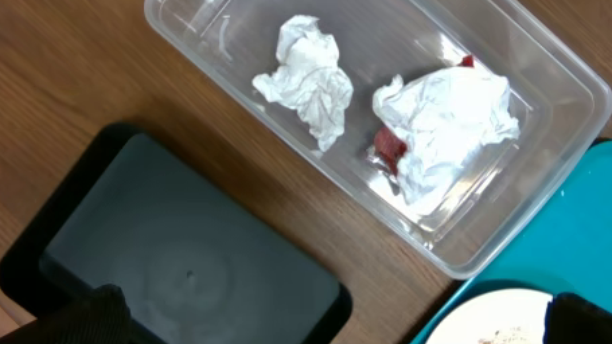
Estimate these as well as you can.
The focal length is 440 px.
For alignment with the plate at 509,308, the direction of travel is right.
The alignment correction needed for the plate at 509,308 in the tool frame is 16 cm right and 24 cm down.
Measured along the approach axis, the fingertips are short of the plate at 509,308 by 24 cm.
